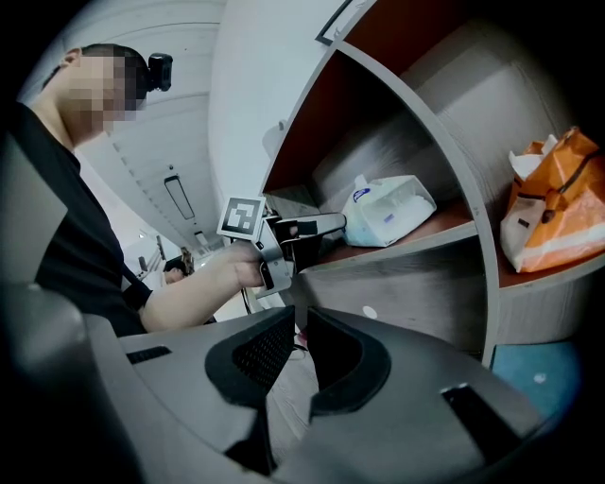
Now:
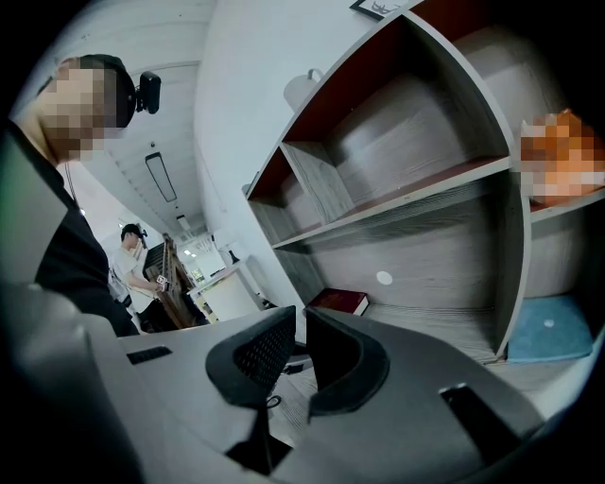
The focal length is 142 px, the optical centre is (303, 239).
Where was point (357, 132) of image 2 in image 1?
[335, 174]
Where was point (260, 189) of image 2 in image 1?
hidden
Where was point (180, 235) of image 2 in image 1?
[197, 250]
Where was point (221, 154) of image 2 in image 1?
[231, 181]
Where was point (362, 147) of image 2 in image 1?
[339, 190]
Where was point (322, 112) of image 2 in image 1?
[294, 163]
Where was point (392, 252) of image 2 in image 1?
[375, 290]
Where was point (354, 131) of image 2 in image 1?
[331, 173]
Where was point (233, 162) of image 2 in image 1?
[240, 190]
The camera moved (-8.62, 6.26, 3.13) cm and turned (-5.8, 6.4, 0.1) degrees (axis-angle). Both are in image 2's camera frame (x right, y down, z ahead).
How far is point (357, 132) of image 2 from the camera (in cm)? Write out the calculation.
Match in image 1: (335, 174)
Lens distortion: too large to triangulate
Depth ~ 26.7 cm
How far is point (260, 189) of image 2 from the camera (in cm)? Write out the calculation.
Match in image 1: hidden, so can't triangulate
Depth ~ 48.6 cm
